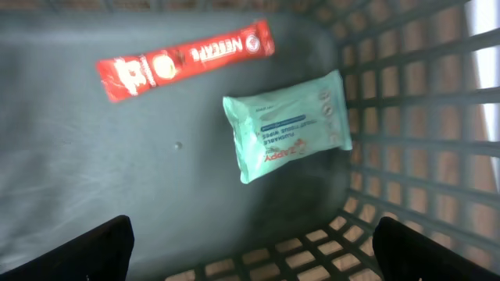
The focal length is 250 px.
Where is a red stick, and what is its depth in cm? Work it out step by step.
Pixel: (186, 61)
Endpoints: (102, 82), (273, 39)
Apparent size = √((273 - 102)² + (82 - 39)²) = 176 px
True size ≈ 16.0 cm
Depth = focal length × true size / apparent size = 250 × 16.0 / 176 = 22.7 cm
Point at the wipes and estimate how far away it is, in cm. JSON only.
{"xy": [288, 126], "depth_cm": 24.5}
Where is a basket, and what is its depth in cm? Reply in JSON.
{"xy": [414, 157], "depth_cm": 22.1}
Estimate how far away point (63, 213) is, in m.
0.210
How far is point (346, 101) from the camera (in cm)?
27.8
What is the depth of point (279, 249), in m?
0.259
